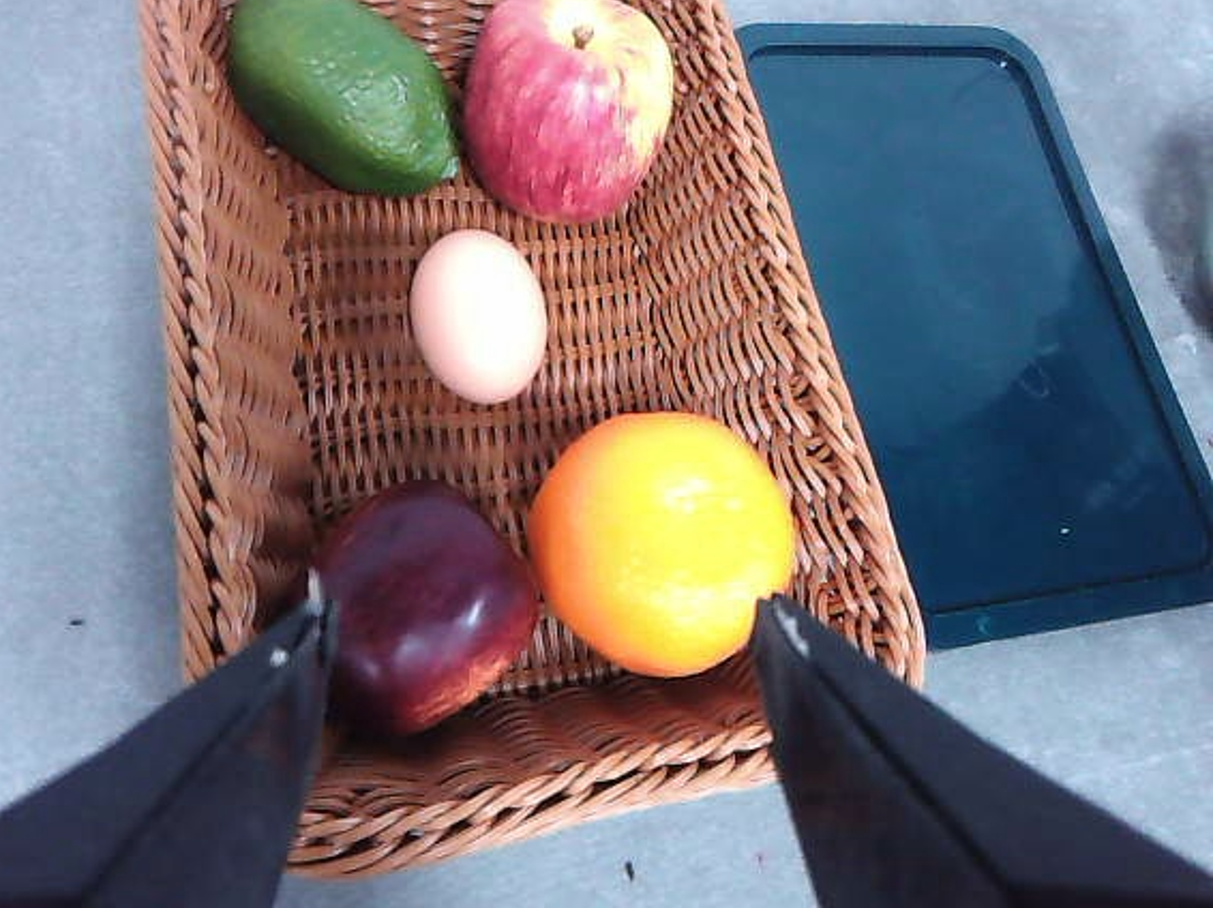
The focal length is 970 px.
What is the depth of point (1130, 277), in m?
0.433
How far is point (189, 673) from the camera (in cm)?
23.5
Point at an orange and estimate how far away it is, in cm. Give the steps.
Position in the image: (663, 523)
Edge pixels: (587, 640), (734, 435)
Size in the image = √((734 - 587)² + (640 - 435)²) = 252 px
Real size ≈ 7.3 cm
Depth = focal length · real size / size in the image = 970 · 7.3 / 252 = 28.1 cm
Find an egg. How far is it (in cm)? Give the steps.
Position in the image: (476, 307)
Edge pixels: (477, 230), (477, 401)
Size in the image = 401 - 230 = 171 px
Real size ≈ 5.6 cm
Depth = focal length · real size / size in the image = 970 · 5.6 / 171 = 31.8 cm
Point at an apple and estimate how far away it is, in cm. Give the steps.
Position in the image: (573, 71)
Edge pixels: (470, 73), (661, 136)
Size in the image = √((661 - 470)² + (136 - 73)²) = 201 px
Real size ≈ 6.6 cm
Depth = focal length · real size / size in the image = 970 · 6.6 / 201 = 31.9 cm
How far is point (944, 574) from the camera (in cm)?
35.9
